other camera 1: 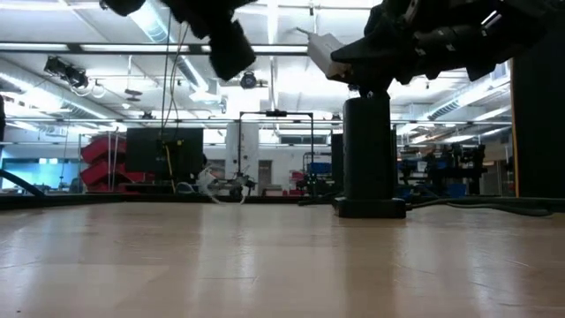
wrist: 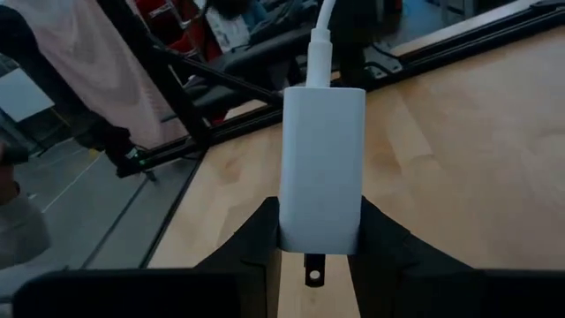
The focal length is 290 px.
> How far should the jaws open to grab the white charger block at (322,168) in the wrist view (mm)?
24 mm
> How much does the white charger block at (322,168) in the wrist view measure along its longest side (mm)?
49 mm
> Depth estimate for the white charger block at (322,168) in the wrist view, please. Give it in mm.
85 mm
